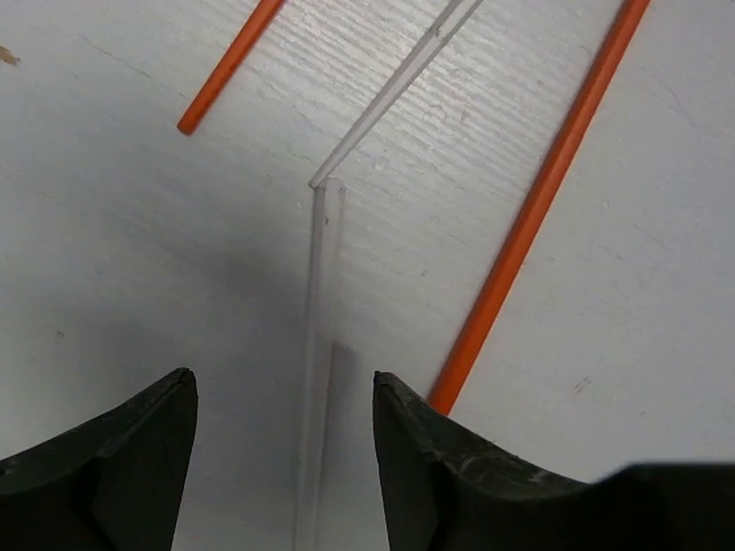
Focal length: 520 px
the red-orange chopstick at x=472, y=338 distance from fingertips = 0.06 m
